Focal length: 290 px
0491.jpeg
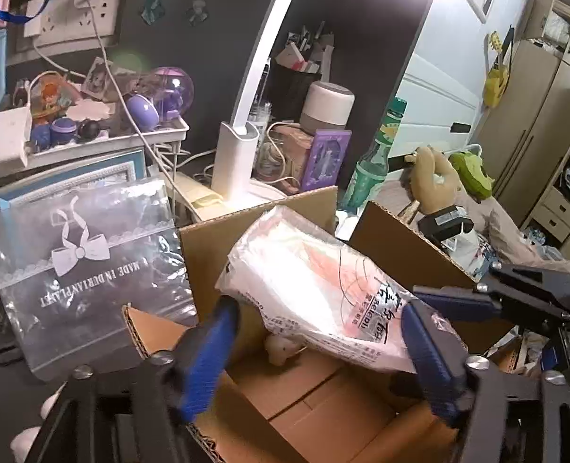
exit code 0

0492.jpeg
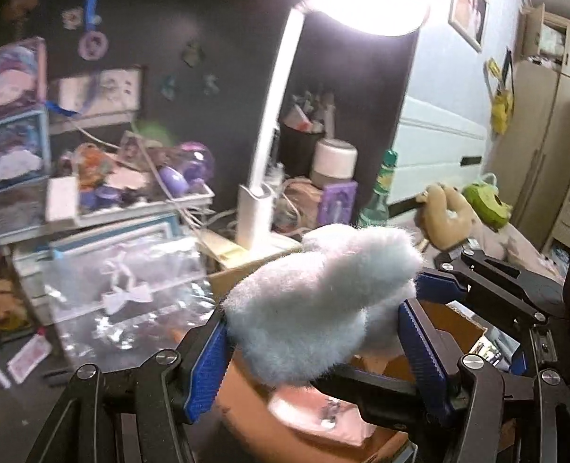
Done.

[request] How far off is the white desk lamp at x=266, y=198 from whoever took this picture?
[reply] ~19.3 in
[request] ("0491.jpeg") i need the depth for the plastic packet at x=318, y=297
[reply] ~4.4 in
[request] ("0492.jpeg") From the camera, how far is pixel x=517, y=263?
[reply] ~42.9 in
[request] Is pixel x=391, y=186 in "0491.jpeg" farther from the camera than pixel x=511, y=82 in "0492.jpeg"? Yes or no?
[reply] no
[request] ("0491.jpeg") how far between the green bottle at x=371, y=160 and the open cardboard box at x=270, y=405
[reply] ~13.8 in
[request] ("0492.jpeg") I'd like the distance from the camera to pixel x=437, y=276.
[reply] ~5.3 in
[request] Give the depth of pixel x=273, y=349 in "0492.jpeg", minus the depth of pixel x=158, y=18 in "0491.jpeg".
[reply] -9.2 in
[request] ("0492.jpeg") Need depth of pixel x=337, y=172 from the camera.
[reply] ~23.0 in
